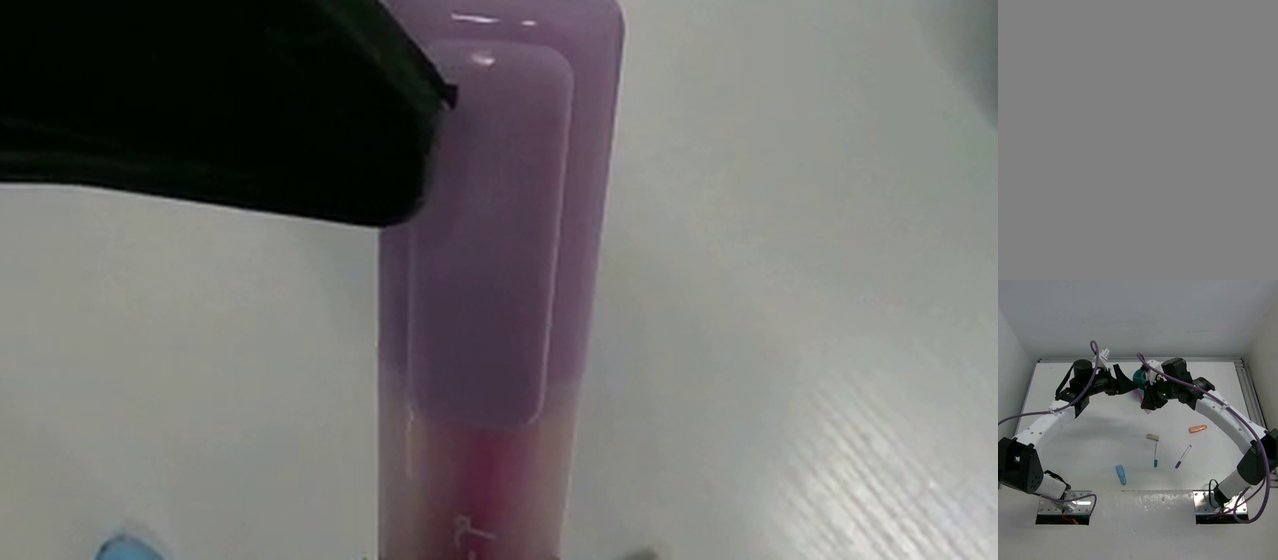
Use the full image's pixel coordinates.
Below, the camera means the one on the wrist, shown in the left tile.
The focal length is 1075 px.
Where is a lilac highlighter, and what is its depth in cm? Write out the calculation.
Position in the image: (474, 313)
Opposite edges: (377, 393), (576, 398)
Size in pixels = √((576 - 377)² + (398 - 393)²) = 199 px
Real size ≈ 2.2 cm
Depth = focal length · real size / size in pixels = 1075 · 2.2 / 199 = 11.9 cm
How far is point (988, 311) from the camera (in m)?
0.34
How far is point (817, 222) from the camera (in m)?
0.36
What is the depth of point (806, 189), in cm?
35.9
